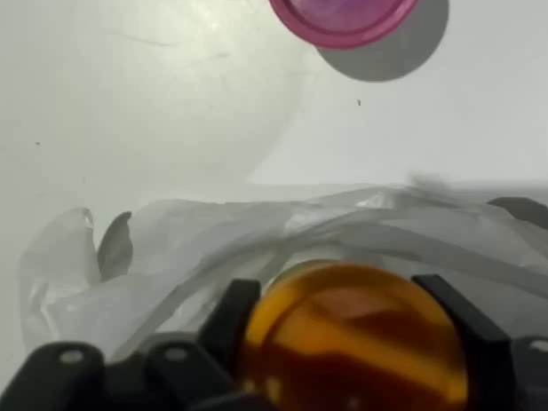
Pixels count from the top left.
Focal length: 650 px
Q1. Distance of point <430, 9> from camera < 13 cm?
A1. No

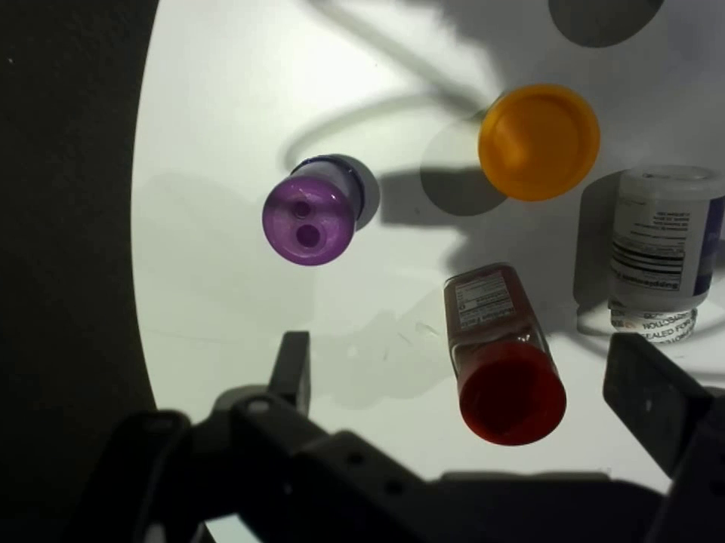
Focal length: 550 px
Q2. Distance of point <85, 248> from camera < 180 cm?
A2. Yes

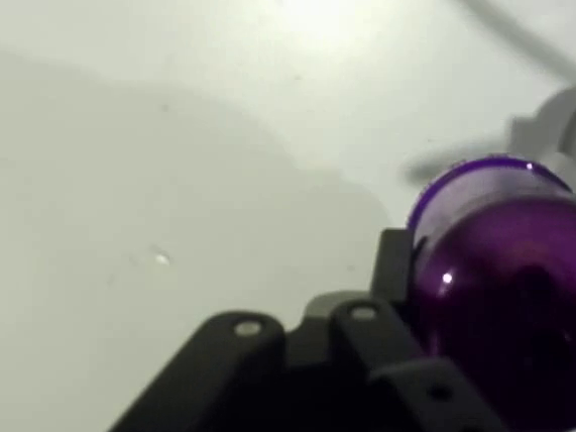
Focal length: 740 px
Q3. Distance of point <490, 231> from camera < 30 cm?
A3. Yes

